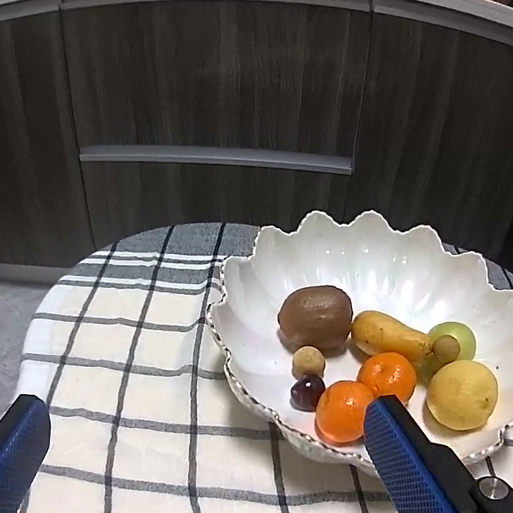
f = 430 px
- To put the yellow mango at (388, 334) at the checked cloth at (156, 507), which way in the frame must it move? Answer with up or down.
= down
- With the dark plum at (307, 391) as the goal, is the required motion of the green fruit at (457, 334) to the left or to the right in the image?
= left
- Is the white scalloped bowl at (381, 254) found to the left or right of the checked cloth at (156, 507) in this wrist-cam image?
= right
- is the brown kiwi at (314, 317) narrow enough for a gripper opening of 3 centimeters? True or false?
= false
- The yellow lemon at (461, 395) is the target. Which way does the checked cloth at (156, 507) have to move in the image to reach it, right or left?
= right
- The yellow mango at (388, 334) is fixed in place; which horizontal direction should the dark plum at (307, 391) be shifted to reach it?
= right
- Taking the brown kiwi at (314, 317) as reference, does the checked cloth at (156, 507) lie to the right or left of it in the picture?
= left
